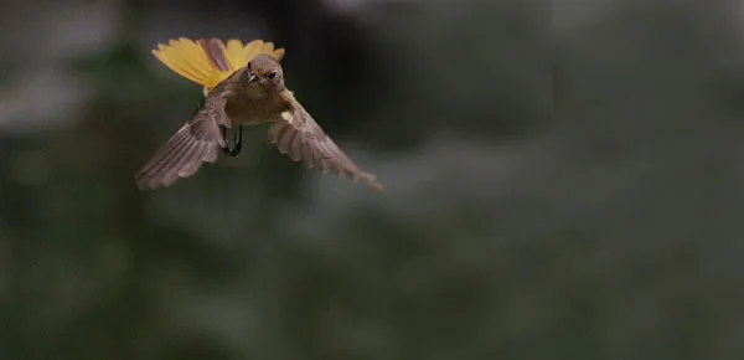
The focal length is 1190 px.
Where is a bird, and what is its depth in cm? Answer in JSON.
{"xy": [239, 107], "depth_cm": 74.0}
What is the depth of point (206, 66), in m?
0.81
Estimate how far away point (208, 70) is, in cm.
81.6
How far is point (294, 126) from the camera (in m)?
0.75
